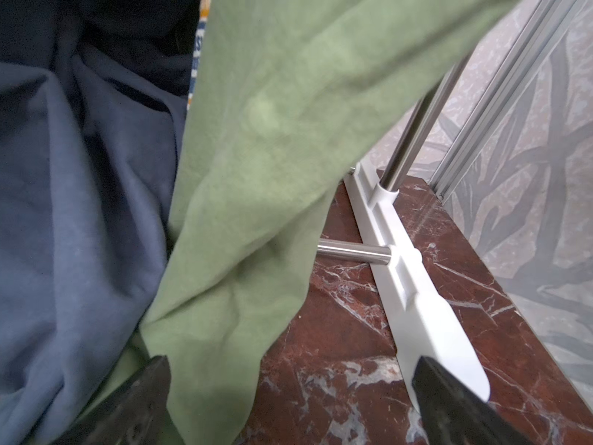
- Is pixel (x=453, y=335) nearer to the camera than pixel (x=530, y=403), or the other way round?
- pixel (x=453, y=335)
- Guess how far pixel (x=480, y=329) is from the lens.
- 0.25 m
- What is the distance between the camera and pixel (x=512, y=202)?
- 0.38 m
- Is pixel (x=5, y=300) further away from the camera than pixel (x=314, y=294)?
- no
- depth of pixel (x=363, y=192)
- 0.33 m
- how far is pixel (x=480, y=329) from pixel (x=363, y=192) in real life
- 0.18 m
